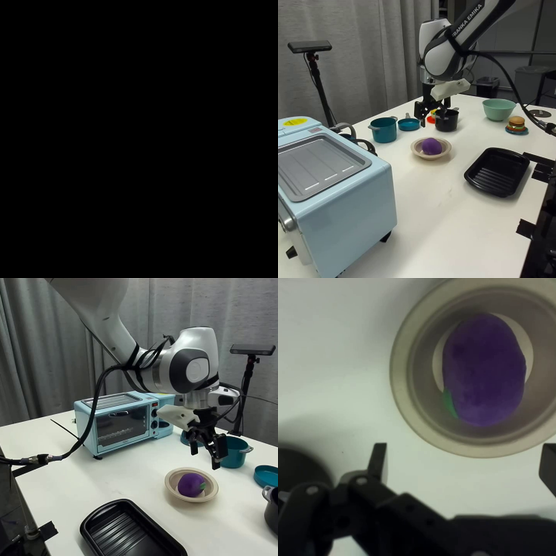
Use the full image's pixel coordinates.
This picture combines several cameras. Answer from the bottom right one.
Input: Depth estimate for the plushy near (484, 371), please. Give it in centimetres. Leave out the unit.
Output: 19
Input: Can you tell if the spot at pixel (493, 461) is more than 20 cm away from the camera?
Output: yep
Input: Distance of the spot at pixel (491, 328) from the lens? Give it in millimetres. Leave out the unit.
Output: 197
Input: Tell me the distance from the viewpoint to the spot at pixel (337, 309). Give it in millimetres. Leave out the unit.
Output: 246
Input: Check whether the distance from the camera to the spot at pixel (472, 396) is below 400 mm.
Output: yep
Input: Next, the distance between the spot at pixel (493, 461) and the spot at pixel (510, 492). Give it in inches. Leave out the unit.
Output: 2
